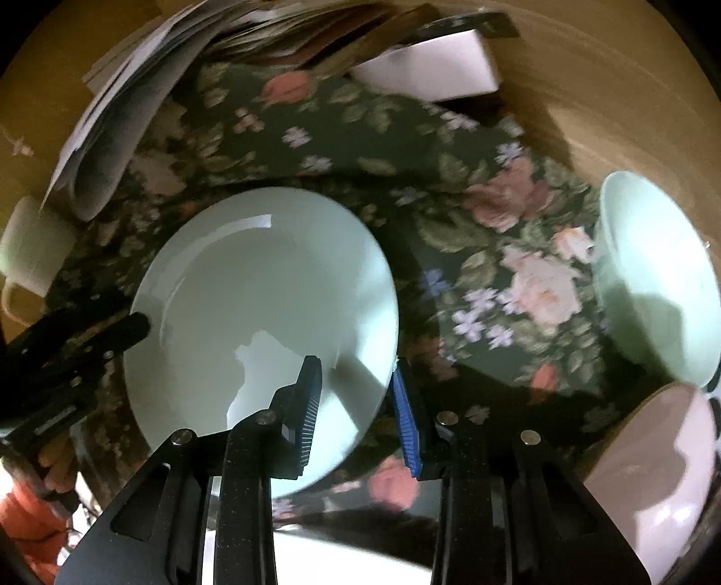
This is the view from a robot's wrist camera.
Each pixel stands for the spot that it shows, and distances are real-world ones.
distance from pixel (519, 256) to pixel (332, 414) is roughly 0.132 meters
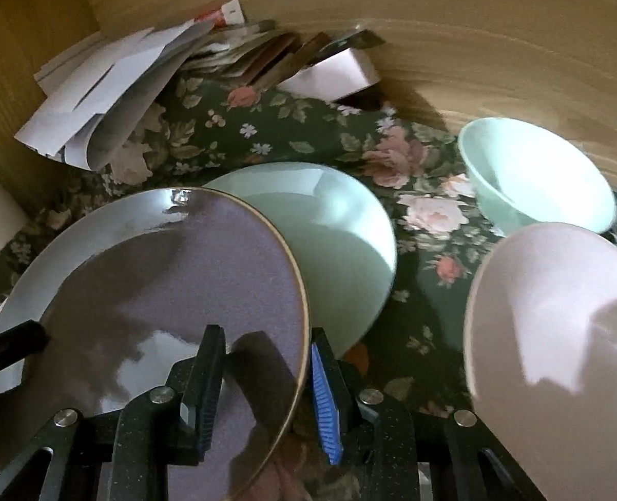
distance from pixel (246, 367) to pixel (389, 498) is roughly 0.078 meters
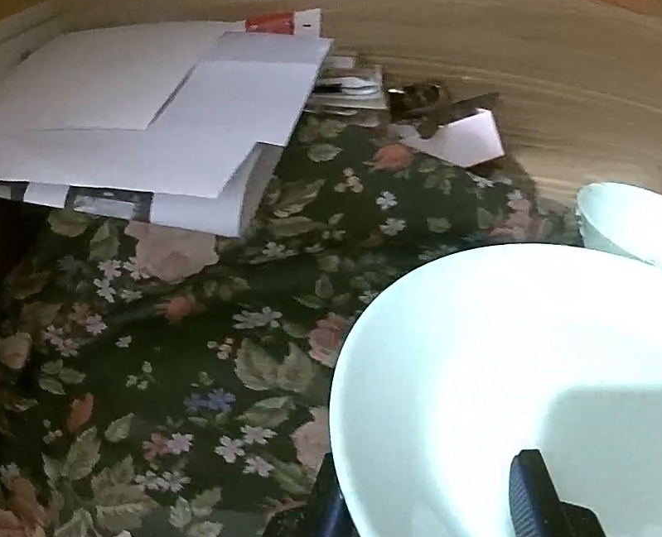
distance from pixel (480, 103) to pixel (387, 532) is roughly 0.299 meters
